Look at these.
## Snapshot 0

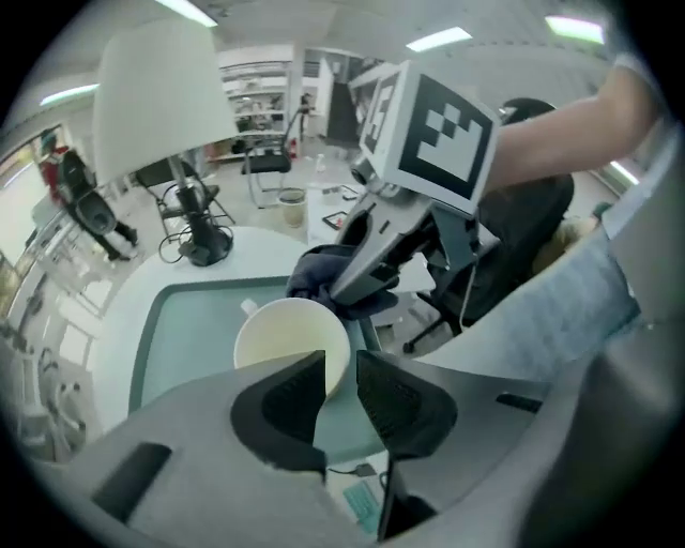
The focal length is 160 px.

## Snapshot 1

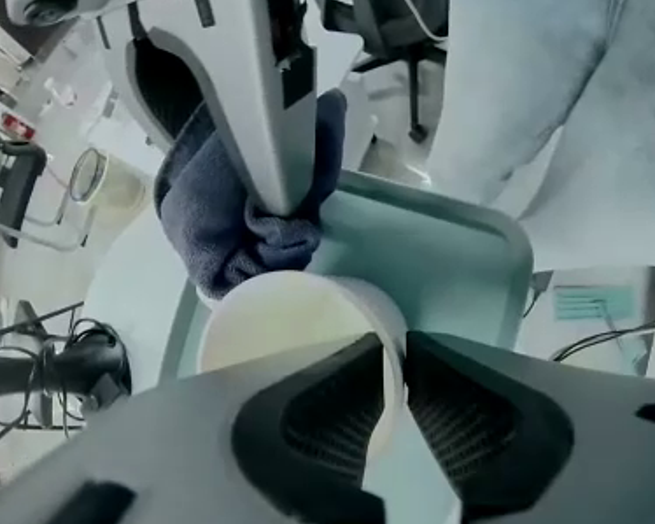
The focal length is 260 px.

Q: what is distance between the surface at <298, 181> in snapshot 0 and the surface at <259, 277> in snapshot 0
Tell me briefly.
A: About 96in.
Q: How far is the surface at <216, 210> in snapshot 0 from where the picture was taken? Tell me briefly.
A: 51in.
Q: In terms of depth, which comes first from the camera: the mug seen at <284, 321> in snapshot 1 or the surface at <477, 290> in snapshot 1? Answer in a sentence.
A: It's the mug seen at <284, 321> in snapshot 1.
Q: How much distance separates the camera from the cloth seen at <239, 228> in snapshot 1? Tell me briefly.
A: Around 4in.
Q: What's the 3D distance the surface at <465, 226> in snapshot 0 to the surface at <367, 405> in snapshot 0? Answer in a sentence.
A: My estimate is 5in.
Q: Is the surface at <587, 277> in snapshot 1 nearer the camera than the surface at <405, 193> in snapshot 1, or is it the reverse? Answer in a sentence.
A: The closer one is the surface at <405, 193> in snapshot 1.
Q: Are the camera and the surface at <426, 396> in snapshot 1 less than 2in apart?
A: no
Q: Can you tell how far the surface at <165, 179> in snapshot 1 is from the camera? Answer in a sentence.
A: I'd say 4in.
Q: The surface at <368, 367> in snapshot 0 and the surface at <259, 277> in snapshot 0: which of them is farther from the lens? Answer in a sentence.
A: The more distant is the surface at <259, 277> in snapshot 0.
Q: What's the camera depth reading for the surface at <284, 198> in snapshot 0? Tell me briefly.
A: Somewhere near 47in.
